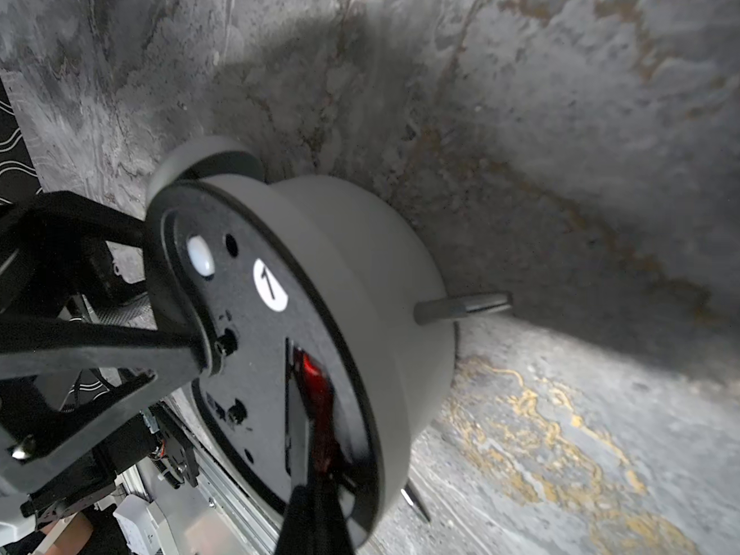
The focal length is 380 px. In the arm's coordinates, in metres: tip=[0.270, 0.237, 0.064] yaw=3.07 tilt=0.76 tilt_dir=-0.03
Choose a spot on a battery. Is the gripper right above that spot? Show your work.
Battery: pixel (314, 386)
Where the gripper would land: (438, 385)
Error right in the image ≈ -0.010 m
Error up in the image ≈ 0.026 m
Image right, in the arm's axes = (cos(yaw), sin(yaw)) = (cos(3.07), sin(3.07)) = (-0.997, 0.072)
Image up, in the arm's axes = (-sin(yaw), cos(yaw)) = (-0.072, -0.997)
Move = error right · image right + error up · image up = -0.010 · (-0.997, 0.072) + 0.026 · (-0.072, -0.997) = (0.008, -0.027) m
New position = tip + move = (0.270, 0.237) + (0.008, -0.027) = (0.278, 0.210) m
Distance to move = √(0.008² + (-0.027)²) = 0.028 m
Lined up (within 0.02 m)? 0.028 ≥ 0.02, so no
